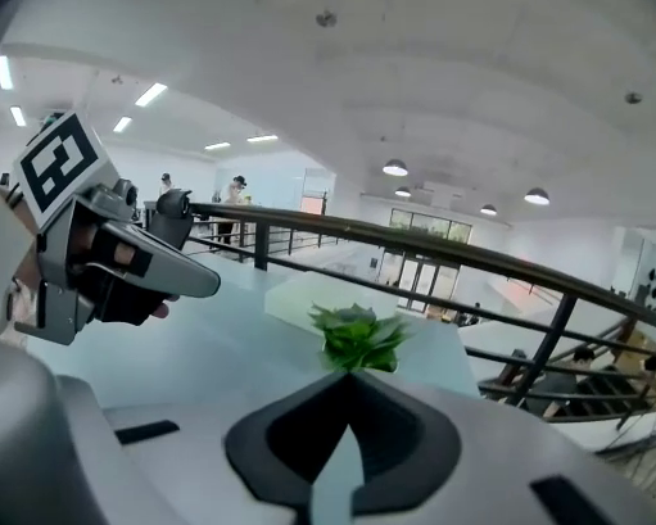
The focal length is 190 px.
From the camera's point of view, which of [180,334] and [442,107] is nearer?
[180,334]

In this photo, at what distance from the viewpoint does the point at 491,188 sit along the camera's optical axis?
5.088 metres

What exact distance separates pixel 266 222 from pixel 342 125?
4.575 m

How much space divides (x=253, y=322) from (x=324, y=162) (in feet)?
15.059

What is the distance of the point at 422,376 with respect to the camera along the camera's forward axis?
0.316 metres

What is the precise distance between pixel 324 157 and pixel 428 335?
4540mm

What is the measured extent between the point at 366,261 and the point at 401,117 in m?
5.845

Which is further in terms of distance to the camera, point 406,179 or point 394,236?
point 406,179

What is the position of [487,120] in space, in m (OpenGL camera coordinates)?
(2.935, 2.825, -2.550)

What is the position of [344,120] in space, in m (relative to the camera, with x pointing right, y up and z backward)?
(0.331, 3.452, -4.152)

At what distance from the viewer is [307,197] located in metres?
5.787

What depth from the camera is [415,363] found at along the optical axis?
354mm

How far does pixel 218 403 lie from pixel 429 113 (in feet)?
16.097

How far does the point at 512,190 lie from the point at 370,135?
4.869 m

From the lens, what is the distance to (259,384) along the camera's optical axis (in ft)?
0.904

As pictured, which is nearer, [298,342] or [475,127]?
[298,342]

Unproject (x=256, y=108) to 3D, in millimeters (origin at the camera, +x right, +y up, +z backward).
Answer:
(-1001, 2070, -2214)

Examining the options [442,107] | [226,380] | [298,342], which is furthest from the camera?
[442,107]

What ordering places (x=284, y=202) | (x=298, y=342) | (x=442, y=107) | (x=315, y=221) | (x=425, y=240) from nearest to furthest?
(x=298, y=342) < (x=425, y=240) < (x=315, y=221) < (x=442, y=107) < (x=284, y=202)

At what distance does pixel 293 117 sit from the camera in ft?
9.364

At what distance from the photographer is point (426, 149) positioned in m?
4.566

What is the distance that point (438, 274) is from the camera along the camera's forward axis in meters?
7.517

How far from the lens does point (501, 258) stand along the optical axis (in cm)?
51.9
